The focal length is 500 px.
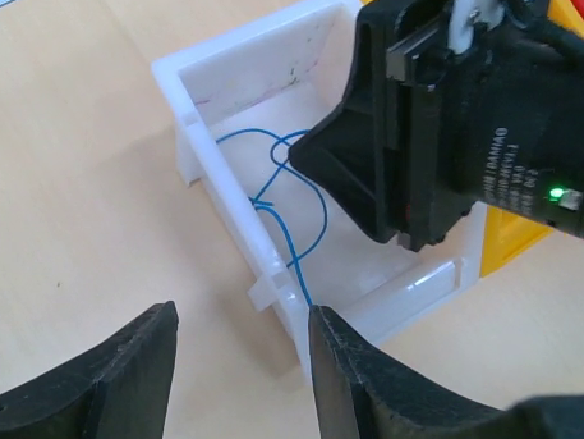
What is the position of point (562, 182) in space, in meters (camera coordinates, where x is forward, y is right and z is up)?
(0.152, 0.079, 0.011)

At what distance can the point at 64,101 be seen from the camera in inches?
12.09

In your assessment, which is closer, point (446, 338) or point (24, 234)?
point (24, 234)

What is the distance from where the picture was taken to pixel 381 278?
12.33 inches

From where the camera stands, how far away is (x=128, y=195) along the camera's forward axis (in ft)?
0.979

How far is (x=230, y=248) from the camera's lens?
0.989ft

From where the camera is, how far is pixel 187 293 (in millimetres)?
289

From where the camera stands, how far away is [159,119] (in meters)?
0.316

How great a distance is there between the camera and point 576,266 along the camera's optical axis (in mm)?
347

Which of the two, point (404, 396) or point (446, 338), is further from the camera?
point (446, 338)

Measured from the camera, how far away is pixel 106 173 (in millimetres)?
300

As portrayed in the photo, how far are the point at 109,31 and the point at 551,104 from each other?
275 millimetres

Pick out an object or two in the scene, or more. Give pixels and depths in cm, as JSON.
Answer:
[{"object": "white bin", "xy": [231, 54], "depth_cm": 25.5}]

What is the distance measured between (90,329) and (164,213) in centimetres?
8.0

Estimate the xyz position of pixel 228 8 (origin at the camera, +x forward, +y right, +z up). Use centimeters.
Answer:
(35.0, -4.4, 14.3)

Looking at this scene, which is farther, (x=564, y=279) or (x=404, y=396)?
(x=564, y=279)

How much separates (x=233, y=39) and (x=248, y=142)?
78 mm

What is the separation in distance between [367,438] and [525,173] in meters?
0.117
